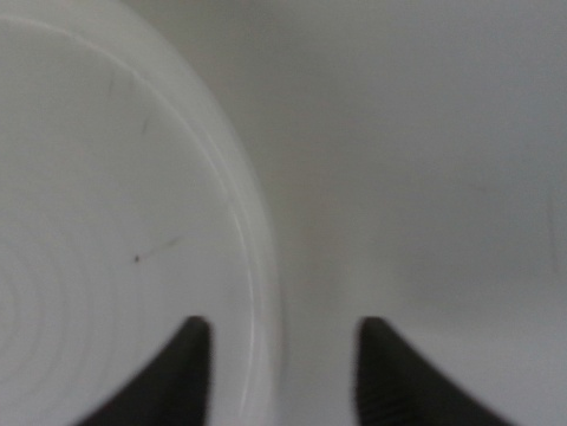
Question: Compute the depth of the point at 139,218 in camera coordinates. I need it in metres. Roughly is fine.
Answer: 0.14 metres

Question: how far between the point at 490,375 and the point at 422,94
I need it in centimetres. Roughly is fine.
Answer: 7 centimetres

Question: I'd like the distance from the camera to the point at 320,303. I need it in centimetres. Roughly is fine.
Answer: 13 centimetres

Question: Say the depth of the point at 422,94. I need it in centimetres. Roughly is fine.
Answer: 13 centimetres

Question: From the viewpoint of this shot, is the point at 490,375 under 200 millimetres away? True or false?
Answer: true

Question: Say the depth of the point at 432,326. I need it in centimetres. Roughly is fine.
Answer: 13 centimetres

